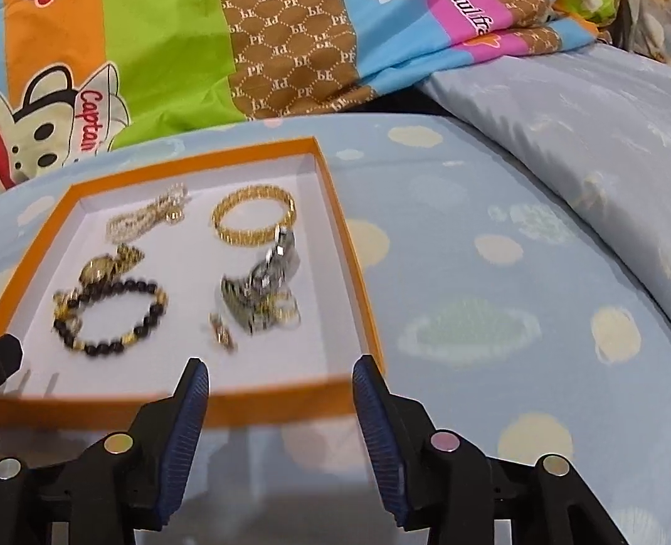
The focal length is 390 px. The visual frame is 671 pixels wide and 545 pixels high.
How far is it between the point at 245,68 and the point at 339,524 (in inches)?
16.81

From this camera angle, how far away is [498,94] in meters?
0.33

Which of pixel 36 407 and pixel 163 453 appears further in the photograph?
pixel 36 407

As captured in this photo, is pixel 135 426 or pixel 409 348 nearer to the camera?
pixel 135 426

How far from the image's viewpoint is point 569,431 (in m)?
0.14

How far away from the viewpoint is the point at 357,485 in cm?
13.3

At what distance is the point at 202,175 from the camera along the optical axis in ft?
0.93

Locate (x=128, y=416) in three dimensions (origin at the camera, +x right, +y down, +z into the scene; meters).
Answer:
(-0.081, 0.059, 0.133)

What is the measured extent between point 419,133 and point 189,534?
358 millimetres

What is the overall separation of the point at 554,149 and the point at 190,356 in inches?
11.41

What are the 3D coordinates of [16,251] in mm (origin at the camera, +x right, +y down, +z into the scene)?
(-271, -19, 251)

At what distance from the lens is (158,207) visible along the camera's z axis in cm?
26.0

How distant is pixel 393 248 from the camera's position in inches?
9.07

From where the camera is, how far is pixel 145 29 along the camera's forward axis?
343 mm

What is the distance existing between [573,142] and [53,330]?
40.0cm

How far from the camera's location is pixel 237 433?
0.15m

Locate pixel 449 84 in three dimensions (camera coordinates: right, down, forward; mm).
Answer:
(126, -195, 364)

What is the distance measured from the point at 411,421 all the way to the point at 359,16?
1.459ft

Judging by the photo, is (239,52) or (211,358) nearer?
(211,358)

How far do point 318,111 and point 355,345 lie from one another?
298 millimetres

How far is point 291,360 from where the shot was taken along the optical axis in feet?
0.58

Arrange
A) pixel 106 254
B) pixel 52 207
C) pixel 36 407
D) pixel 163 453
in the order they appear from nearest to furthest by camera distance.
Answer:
1. pixel 163 453
2. pixel 36 407
3. pixel 106 254
4. pixel 52 207

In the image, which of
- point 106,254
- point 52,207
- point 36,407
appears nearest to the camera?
point 36,407
